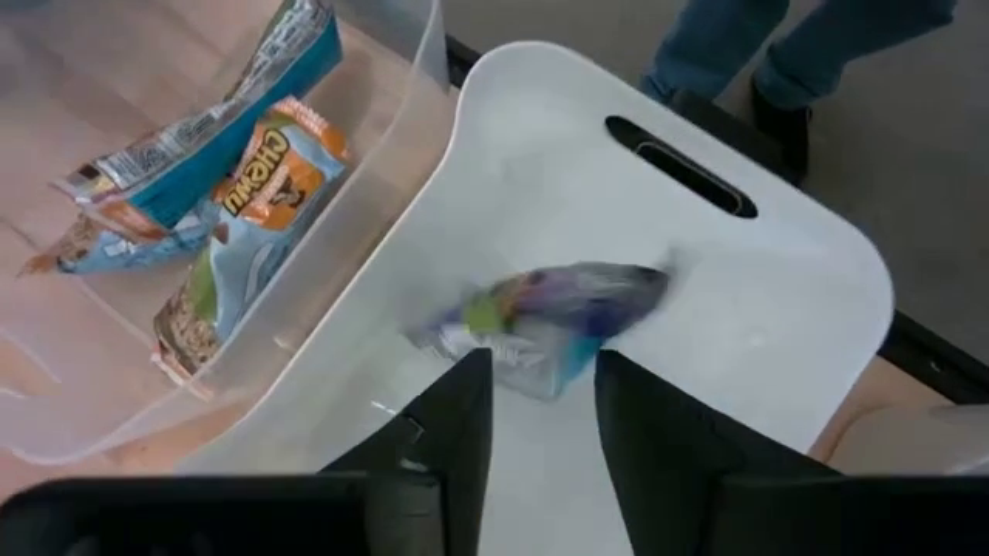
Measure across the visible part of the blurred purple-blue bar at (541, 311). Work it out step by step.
Actual span ≈ 4.8 cm
Edges: (520, 274), (578, 374)
Apparent span = √((578 − 520)² + (374 − 274)²) = 116 px
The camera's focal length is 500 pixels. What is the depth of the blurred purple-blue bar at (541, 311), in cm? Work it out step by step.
Depth = focal length × actual span / apparent span = 500 × 4.8 / 116 = 20.7 cm
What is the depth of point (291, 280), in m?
0.181
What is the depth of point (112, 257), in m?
0.212
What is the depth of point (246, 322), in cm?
17.2
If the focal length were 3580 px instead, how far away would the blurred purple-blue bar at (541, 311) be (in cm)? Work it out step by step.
Depth = focal length × actual span / apparent span = 3580 × 4.8 / 116 = 148.1 cm
